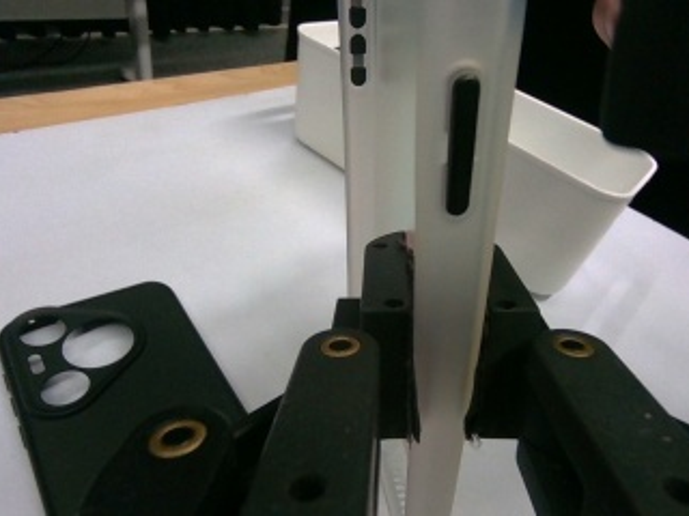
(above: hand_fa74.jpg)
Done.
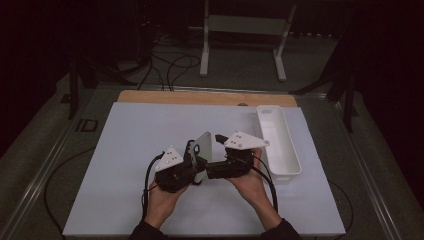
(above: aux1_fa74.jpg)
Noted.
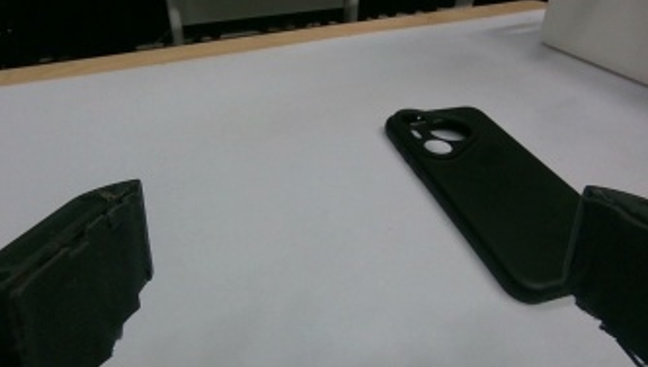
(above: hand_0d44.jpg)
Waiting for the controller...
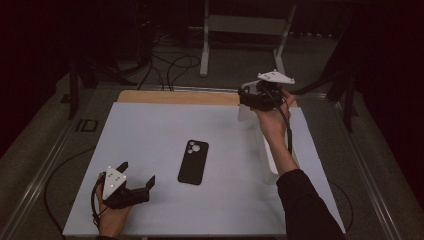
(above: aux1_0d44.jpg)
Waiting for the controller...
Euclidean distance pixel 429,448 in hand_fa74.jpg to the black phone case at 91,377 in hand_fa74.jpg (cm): 18
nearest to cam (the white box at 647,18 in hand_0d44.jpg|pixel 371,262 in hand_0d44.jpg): pixel 371,262 in hand_0d44.jpg
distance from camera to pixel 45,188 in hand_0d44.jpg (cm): 25
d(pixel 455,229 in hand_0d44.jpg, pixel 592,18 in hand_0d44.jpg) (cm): 31
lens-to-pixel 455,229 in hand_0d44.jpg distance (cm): 23
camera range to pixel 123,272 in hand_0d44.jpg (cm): 8
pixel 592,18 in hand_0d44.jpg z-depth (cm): 40
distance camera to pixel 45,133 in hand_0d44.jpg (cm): 29
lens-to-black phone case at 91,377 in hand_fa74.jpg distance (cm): 21
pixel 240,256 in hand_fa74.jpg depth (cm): 30
